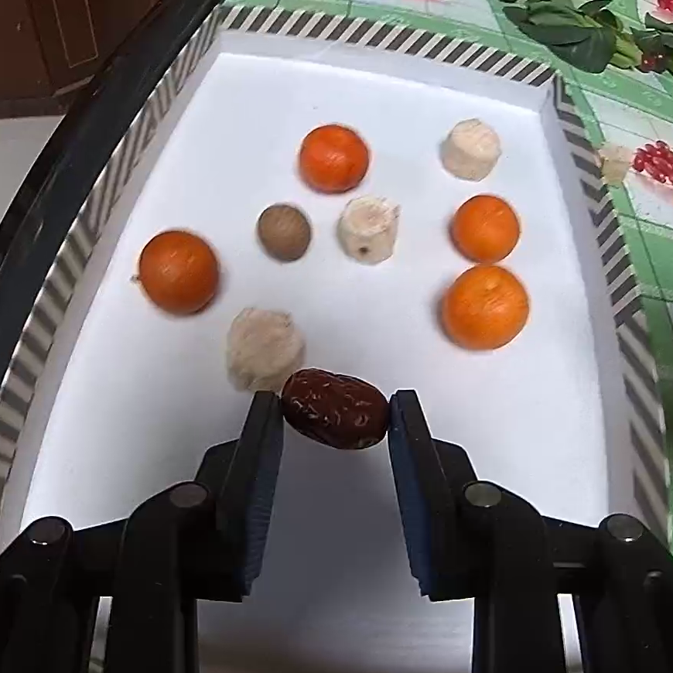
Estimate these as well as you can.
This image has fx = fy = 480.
If the robot picked up the dark red date, which way would it have to carry it in the image to reach the small brown fruit at (284, 232), down or up?
Options: up | down
Answer: up
The direction from the dark red date to the white tray at (380, 42) in the image: down or up?
Options: up | down
Answer: up
The white tray at (380, 42) is fixed in place. Closer to the camera or farther from it: which way does the dark red date have to go to reach it?
Options: closer | farther
Answer: farther
Is the small brown fruit at (284, 232) less than 0.009 m wide?
Options: No | Yes
Answer: No
Is the dark red date farther from the camera or closer to it than the small brown fruit at (284, 232)?
Options: closer | farther
Answer: closer
